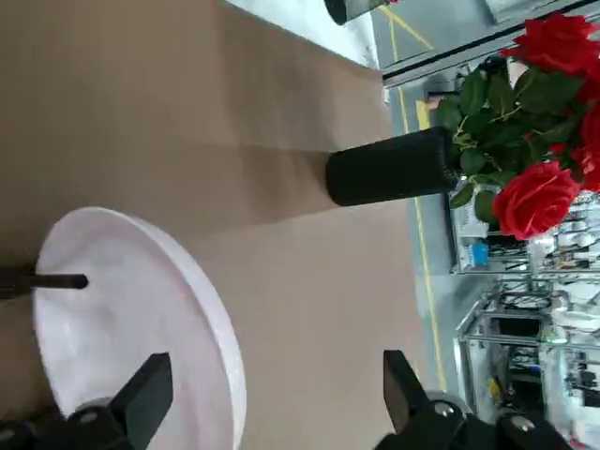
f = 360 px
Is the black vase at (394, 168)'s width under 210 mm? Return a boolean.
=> true
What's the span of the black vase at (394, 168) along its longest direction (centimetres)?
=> 20.1 cm
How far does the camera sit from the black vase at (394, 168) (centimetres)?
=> 52.1 cm
